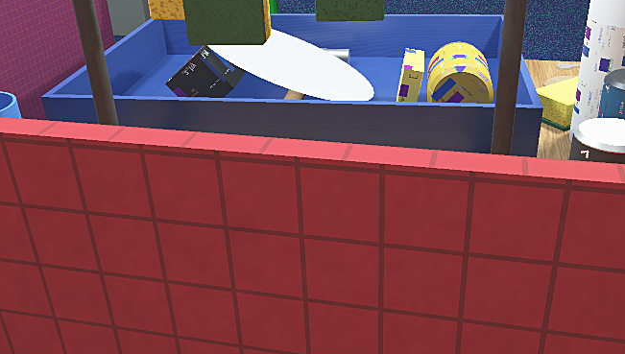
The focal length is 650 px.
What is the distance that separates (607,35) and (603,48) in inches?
0.58

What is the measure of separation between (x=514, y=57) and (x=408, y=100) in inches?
10.52

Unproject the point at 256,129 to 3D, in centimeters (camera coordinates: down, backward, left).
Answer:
(-5.8, -79.0, 6.7)

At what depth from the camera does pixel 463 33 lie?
1084mm

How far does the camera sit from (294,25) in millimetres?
1124

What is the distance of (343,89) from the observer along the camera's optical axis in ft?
3.041

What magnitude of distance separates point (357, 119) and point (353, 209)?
1.414 feet

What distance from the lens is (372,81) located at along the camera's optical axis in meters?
1.024

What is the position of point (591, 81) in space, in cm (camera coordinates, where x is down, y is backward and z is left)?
(-11.2, -75.5, -32.6)

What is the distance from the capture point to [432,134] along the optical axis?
75.8cm

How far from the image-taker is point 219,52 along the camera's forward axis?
33.38 inches

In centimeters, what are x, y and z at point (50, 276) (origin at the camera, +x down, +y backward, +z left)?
(6.4, -42.6, 16.9)

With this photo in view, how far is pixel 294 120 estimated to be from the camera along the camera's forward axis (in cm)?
77.7

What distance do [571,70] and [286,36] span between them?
1.513 feet

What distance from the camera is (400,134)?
0.764 meters

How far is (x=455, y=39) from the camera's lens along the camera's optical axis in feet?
3.581
